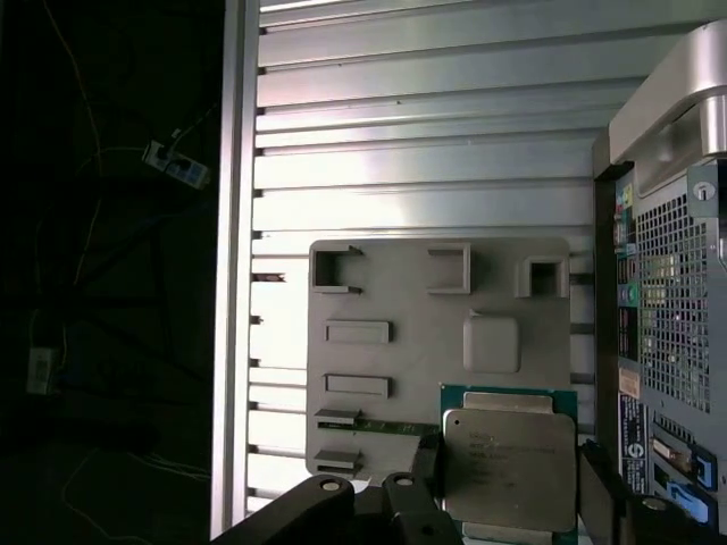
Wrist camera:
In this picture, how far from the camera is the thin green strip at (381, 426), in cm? about 35.5 centimeters
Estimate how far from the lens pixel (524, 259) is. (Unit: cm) about 35.0 centimeters
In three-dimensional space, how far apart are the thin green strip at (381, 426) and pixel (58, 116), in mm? about 1465 millimeters
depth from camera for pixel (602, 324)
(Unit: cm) about 32.5 centimeters
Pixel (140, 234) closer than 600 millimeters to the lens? no
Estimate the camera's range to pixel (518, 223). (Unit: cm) about 35.6 centimeters
